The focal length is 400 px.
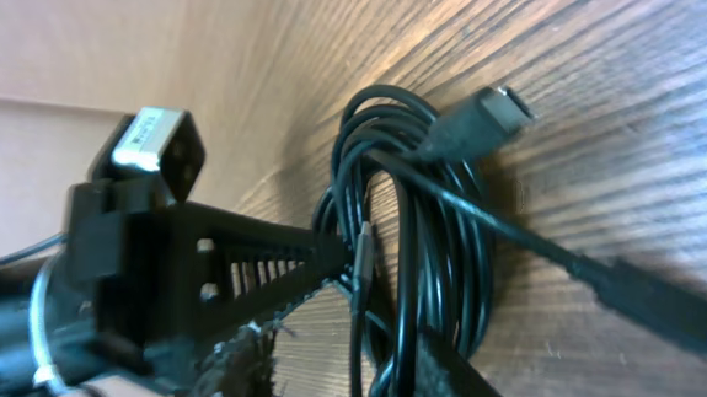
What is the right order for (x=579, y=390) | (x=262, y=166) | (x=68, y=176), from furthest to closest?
(x=68, y=176) → (x=262, y=166) → (x=579, y=390)

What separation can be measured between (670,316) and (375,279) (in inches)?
4.58

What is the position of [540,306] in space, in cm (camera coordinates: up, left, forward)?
(-3.3, -5.7, 12.1)

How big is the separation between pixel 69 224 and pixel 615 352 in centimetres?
17.5

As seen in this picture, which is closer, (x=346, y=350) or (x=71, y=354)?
(x=71, y=354)

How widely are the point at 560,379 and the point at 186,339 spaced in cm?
12.4

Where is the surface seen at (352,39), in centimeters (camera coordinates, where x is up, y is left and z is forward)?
(8.0, 0.1, 20.1)

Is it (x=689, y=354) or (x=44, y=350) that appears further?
(x=44, y=350)

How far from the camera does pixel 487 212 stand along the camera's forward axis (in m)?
0.117

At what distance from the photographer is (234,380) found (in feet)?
0.212

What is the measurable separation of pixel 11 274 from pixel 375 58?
0.176 meters

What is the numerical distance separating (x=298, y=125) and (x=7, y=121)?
868 millimetres

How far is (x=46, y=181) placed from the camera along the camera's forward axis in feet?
2.632

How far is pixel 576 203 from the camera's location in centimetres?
11.1

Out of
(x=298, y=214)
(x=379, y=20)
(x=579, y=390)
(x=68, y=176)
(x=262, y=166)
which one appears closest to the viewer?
(x=579, y=390)

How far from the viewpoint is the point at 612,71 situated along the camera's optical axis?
10.2 cm

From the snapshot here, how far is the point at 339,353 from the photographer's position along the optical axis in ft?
0.723

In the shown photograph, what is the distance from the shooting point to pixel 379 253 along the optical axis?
18.8 cm

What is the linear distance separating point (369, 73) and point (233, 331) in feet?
0.424

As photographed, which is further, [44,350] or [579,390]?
[44,350]

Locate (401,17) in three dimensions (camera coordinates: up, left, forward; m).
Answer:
(0.077, -0.020, 0.169)

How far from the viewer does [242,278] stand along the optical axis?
179 mm

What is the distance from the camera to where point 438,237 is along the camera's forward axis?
128 mm
